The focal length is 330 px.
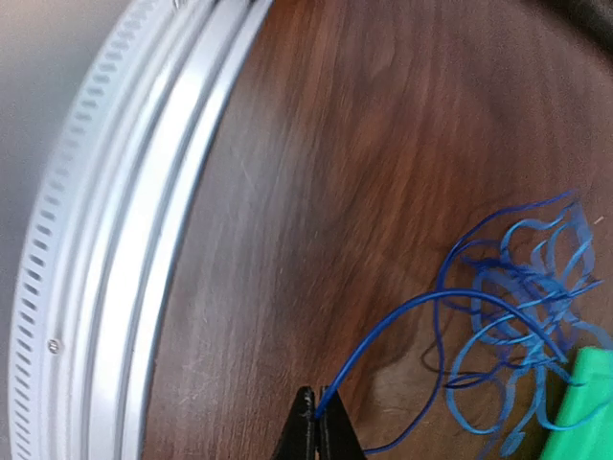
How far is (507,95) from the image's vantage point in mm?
199

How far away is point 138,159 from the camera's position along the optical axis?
0.612 ft

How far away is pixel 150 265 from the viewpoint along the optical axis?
0.177 m

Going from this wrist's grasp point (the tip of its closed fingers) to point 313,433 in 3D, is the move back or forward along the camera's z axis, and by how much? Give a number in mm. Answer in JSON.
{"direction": "back", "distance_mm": 25}

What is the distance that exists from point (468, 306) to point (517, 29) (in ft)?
0.800

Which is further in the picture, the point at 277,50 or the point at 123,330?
the point at 277,50

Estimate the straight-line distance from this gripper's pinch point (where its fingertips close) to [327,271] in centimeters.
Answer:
9.2

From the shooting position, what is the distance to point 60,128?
0.190 meters

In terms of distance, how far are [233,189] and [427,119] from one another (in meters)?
0.130

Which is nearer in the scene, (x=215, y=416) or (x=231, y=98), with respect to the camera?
(x=215, y=416)

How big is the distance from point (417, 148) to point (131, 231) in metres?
0.184

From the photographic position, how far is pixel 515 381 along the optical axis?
0.168 m

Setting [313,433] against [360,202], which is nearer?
[313,433]

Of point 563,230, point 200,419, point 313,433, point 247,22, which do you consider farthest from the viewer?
point 247,22

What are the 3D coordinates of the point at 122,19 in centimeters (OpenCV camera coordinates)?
(-16.2, -17.8, 20.6)

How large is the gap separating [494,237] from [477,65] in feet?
0.427

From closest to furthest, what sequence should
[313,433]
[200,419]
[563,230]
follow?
[313,433] → [200,419] → [563,230]

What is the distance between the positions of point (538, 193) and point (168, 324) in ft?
0.839

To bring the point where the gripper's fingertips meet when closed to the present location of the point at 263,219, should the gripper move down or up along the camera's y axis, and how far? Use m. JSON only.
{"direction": "up", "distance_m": 0.059}

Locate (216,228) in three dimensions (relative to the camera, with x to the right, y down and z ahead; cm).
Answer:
(-5.4, 0.0, 18.1)

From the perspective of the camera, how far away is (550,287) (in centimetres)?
17.8

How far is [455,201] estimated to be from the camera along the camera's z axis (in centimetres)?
18.5

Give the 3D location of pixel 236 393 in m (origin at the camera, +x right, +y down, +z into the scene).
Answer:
(-0.043, 0.095, 0.167)

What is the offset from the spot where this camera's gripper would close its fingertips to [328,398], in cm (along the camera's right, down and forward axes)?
(0.3, -0.7, -1.0)

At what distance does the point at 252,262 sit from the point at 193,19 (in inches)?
7.49

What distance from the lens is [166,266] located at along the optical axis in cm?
17.7

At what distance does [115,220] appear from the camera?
180mm
